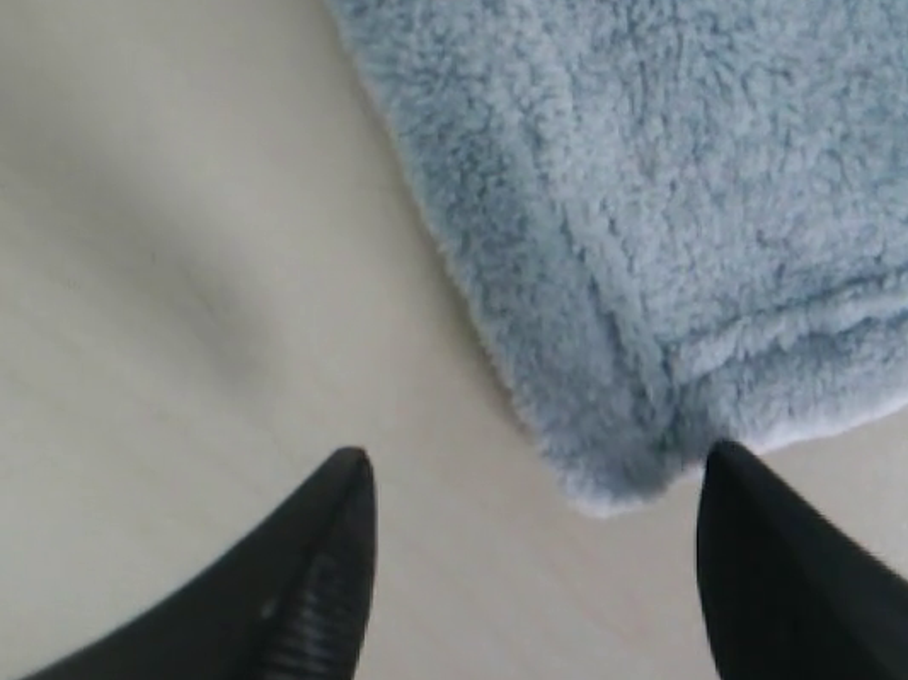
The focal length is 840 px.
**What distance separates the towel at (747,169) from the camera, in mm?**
111 millimetres

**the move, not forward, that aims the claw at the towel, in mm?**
28 millimetres to the right; 47 millimetres up

